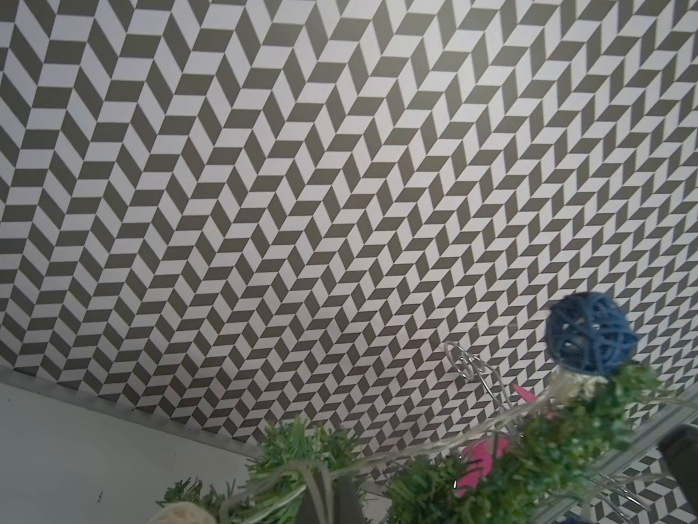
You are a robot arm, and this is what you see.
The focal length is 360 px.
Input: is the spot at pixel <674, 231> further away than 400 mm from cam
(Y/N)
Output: Y
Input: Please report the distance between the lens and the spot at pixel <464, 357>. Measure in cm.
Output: 60.5 cm
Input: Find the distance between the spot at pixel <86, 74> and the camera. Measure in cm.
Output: 30.2 cm
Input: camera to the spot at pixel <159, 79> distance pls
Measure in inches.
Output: 12.7 in
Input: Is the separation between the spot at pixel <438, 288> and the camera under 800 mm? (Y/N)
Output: Y
